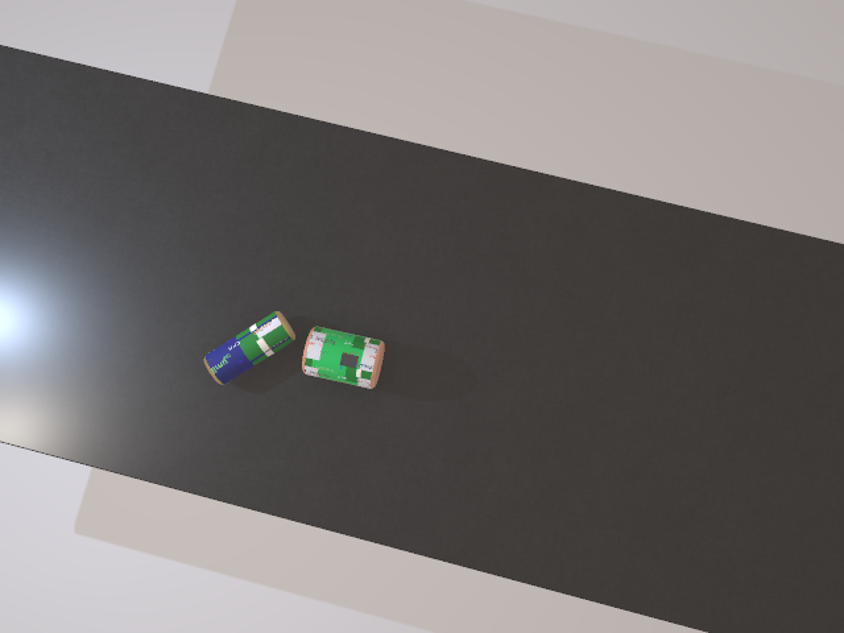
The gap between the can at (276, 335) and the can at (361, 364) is 2.7 centimetres.
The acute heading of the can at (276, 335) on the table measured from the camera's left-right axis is 33°.
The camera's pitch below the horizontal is 81°.
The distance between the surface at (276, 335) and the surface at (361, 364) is 14.1 centimetres.
